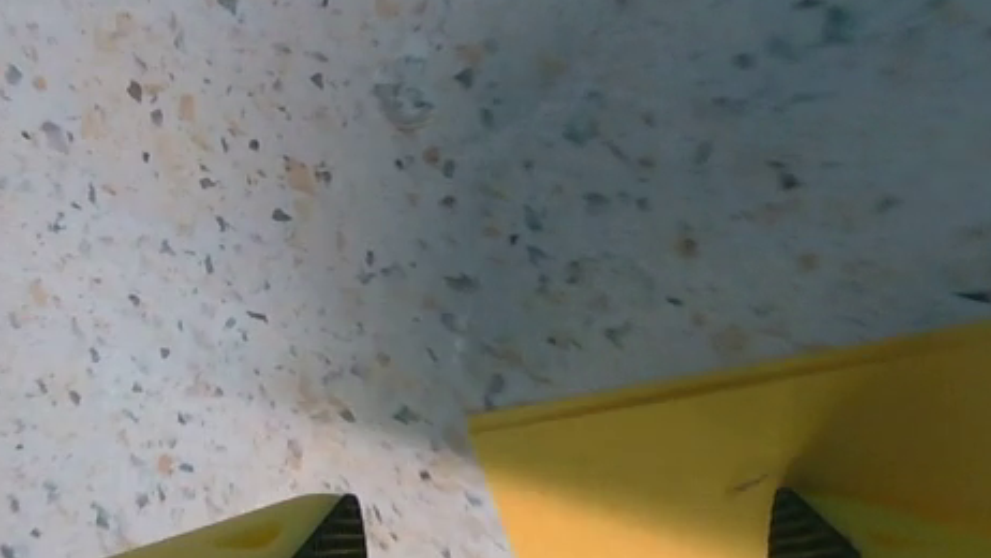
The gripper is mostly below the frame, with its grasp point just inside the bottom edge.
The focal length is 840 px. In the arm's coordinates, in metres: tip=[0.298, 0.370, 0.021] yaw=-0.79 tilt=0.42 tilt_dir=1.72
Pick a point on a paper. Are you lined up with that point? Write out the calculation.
Paper: pixel (762, 490)
Where the gripper would land: (593, 497)
Gap right in the image: about 0.020 m
Gap up in the image: about 0.005 m
Image right, in the arm's axes = (cos(yaw), sin(yaw)) = (cos(-0.79), sin(-0.79)) = (0.704, -0.710)
Image up, in the arm's axes = (-sin(yaw), cos(yaw)) = (0.710, 0.704)
Move = gap right * image right + gap up * image up = 0.020 * (0.704, -0.710) + 0.005 * (0.710, 0.704) = (0.018, -0.011) m
Target = tip + move = (0.298, 0.370) + (0.018, -0.011) = (0.316, 0.359) m
Length of the move = sqrt(0.018^2 + (-0.011)^2) = 0.021 m
Lined up (within 0.02 m)? 0.021 >= 0.02, so no
